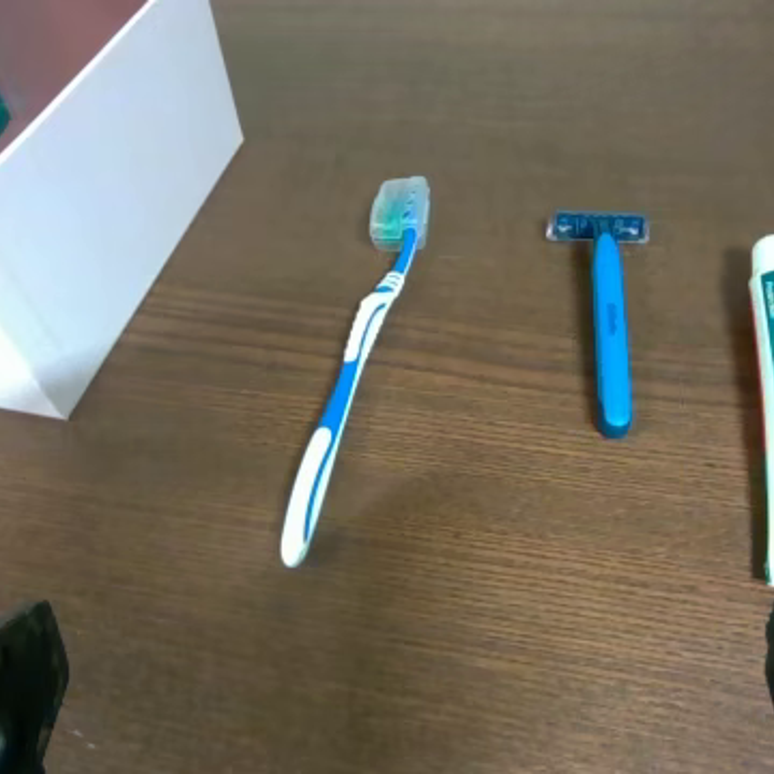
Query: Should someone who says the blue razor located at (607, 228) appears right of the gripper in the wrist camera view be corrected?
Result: No
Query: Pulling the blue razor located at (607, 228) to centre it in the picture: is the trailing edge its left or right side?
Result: Right
